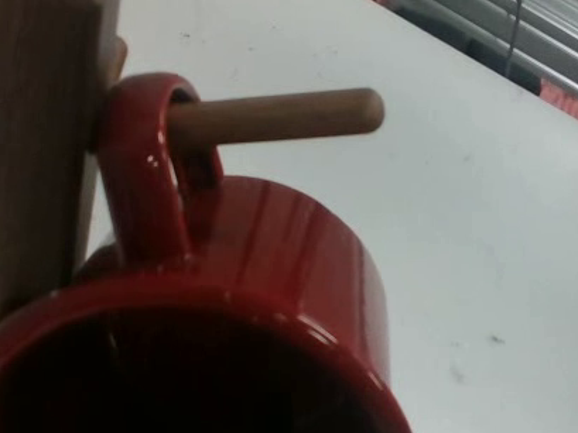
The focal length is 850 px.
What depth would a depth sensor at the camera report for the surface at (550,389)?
About 51.8 centimeters
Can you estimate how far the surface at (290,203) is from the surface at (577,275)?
About 42.1 centimeters
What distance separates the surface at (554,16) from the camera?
About 85.4 centimeters
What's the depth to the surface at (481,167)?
About 61.8 centimeters
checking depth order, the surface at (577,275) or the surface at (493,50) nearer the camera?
The surface at (577,275)
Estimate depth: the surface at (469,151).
About 62.5 centimeters
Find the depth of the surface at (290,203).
About 21.3 centimeters
